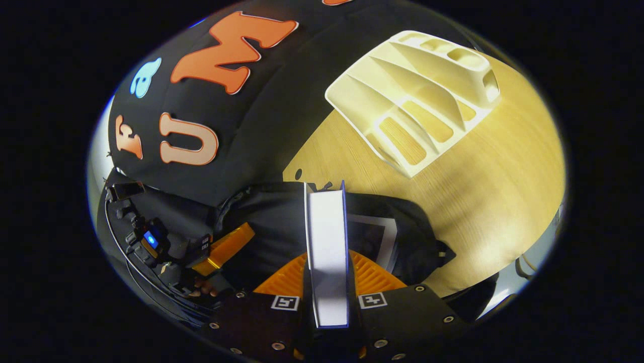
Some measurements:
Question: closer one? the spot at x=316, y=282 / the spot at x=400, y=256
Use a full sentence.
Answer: Measured from the camera, the closer of the spot at x=316, y=282 and the spot at x=400, y=256 is the spot at x=316, y=282.

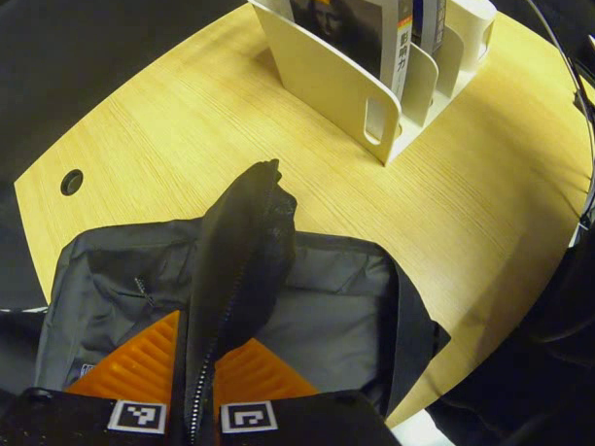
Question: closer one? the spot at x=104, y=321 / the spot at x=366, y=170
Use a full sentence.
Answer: Measured from the camera, the closer of the spot at x=104, y=321 and the spot at x=366, y=170 is the spot at x=104, y=321.

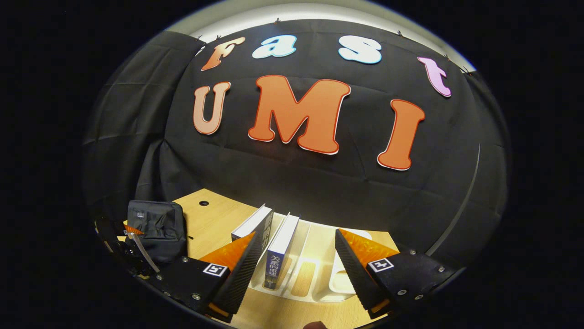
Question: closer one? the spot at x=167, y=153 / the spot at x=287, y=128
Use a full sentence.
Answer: Measured from the camera, the closer of the spot at x=167, y=153 and the spot at x=287, y=128 is the spot at x=287, y=128.

